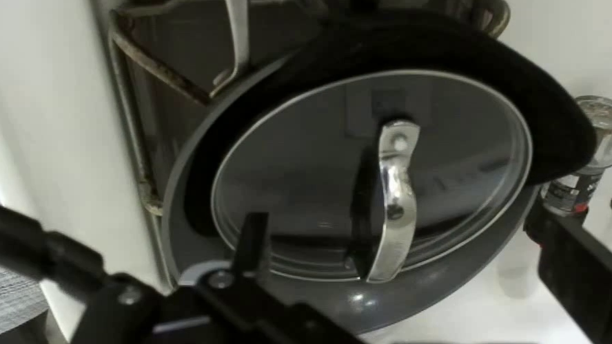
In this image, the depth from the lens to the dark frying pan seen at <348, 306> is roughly 31.4 centimetres.
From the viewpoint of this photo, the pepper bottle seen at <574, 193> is 36.7 centimetres away.
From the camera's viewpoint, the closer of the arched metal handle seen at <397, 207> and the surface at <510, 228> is the arched metal handle seen at <397, 207>.
